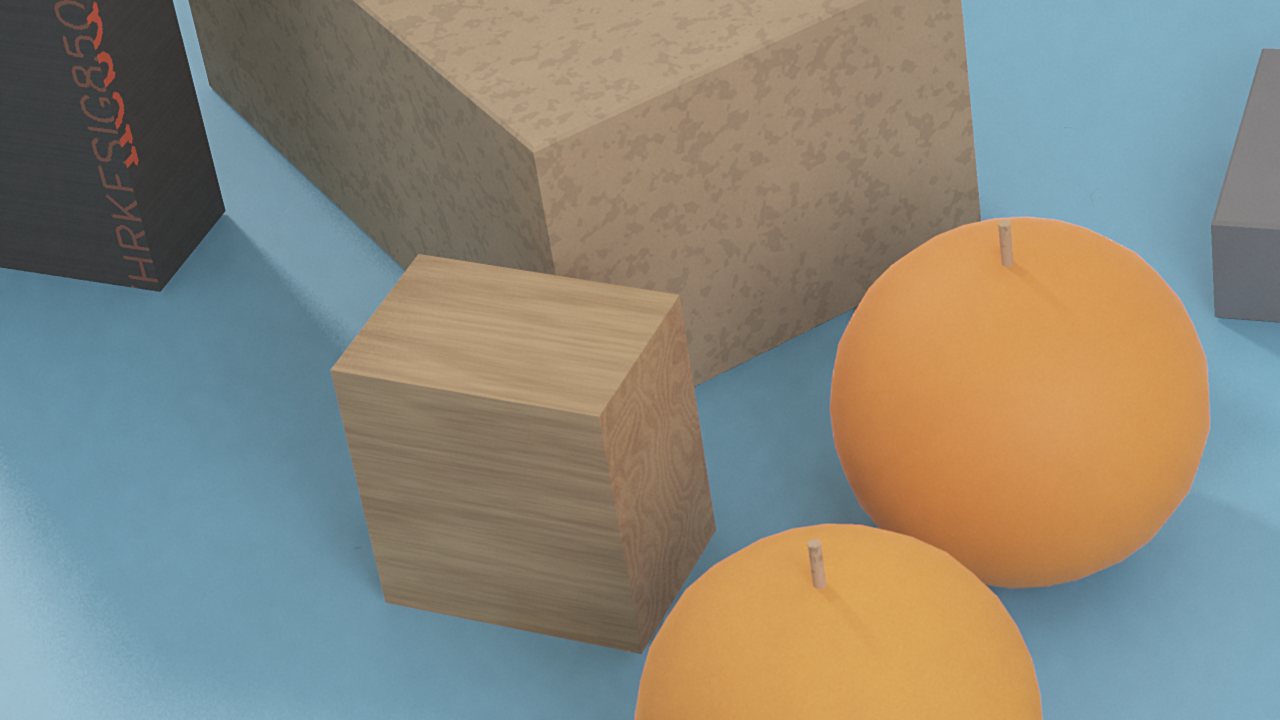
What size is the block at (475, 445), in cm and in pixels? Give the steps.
Real size ≈ 8.2 cm
Edges: (343, 424), (708, 482)
Size in pixels = √((708 - 343)² + (482 - 424)²) = 370 px
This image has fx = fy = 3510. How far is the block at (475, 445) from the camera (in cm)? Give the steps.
Distance from the camera = focal length · real size / size in pixels = 3510 · 8.2 / 370 = 77.8 cm
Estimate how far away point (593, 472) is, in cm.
72.1
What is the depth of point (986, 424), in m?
0.703
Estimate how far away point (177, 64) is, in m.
0.870
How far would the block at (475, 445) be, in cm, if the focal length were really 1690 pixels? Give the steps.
Distance from the camera = focal length · real size / size in pixels = 1690 · 8.2 / 370 = 37.5 cm
